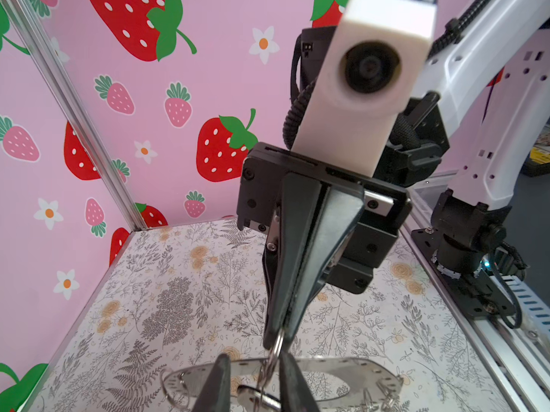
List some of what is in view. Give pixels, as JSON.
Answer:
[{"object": "metal key", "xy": [260, 403]}, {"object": "keyring", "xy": [269, 370]}]

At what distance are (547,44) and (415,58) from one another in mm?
336

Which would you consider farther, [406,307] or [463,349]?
[406,307]

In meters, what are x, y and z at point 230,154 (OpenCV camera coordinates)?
(-0.125, -0.129, 0.682)

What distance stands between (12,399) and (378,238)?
2.042 feet

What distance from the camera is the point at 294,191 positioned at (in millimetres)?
135

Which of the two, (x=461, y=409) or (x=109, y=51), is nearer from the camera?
(x=461, y=409)

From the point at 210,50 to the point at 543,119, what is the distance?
21.99 inches

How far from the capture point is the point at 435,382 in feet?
1.132

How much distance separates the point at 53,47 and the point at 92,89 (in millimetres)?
97

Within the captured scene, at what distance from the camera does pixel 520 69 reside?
32.6 centimetres

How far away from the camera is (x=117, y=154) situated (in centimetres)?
66.9

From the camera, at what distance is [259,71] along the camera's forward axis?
583mm

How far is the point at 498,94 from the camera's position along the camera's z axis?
1.142ft

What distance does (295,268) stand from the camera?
0.366 ft

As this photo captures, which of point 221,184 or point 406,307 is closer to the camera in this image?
point 406,307

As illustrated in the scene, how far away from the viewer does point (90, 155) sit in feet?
2.093

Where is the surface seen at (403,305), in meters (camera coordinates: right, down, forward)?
(0.220, 0.161, 0.440)
